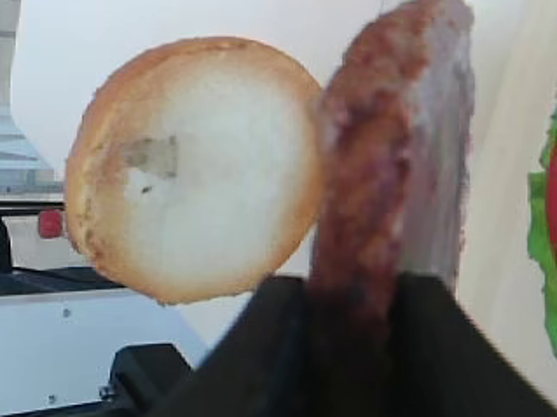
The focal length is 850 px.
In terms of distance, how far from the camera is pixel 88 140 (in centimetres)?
26.7

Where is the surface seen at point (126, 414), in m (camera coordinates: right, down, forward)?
(-0.077, 0.104, 0.452)

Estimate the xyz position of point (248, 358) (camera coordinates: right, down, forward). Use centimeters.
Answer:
(-0.3, 1.6, 9.5)

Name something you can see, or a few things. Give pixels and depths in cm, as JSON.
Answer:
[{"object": "dark brown meat patty", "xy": [383, 185], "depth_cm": 10.6}]

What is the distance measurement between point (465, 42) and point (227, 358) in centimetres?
6.8

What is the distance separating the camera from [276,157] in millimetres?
300

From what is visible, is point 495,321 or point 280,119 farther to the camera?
point 280,119

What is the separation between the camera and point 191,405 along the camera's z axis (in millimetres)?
86

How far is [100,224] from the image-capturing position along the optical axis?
273 millimetres

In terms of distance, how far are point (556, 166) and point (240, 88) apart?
12.1cm

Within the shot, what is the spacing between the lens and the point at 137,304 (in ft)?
3.482

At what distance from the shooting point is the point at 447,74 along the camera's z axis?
12.3 cm

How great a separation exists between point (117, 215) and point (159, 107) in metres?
0.037

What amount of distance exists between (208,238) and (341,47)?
0.093m

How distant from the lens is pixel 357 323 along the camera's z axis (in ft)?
0.363

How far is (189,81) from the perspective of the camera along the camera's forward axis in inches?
10.77

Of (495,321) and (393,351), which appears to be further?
(495,321)

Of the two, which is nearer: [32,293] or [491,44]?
[491,44]
